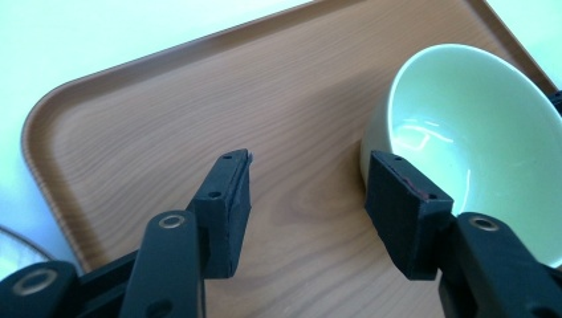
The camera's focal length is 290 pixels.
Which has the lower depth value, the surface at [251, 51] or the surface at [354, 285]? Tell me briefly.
The surface at [354, 285].
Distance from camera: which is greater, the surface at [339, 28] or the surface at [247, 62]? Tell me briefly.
Looks like the surface at [339, 28].
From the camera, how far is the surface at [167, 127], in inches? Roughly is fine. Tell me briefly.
7 inches or so.
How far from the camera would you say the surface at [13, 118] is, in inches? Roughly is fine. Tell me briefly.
6 inches, roughly.
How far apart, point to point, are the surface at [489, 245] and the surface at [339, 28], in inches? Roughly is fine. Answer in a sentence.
I get 8 inches.
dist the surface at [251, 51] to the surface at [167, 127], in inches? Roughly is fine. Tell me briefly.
Best guess: 3 inches.
